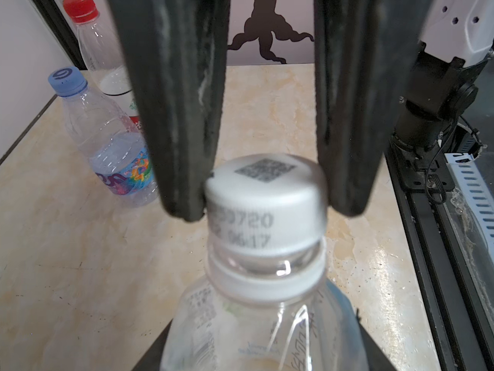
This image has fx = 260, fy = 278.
Input: Which direction should the blue cap at (68, 83) be pushed, toward the camera or away from the camera, so it ends up the same distance from the lens as the white cap at (266, 190)?
Output: toward the camera
Input: If the robot grabbed at the view's centre and missed the blue cap at (68, 83), which way should the next attempt move, left or right?
Output: left
Input: Relative to the blue cap at (68, 83), does the white cap at (266, 190) belong to the foreground or the background of the shot?
Output: the foreground
Input: If someone looked at this image through the back of the sheet, on which side of the blue cap at (68, 83) would they see the white cap at (266, 190), left or right?
Output: left
Input: To slide the white cap at (266, 190) horizontally in the image until it touches the red cap at (78, 5), which way does the white cap at (266, 190) move, right or left?
Output: left
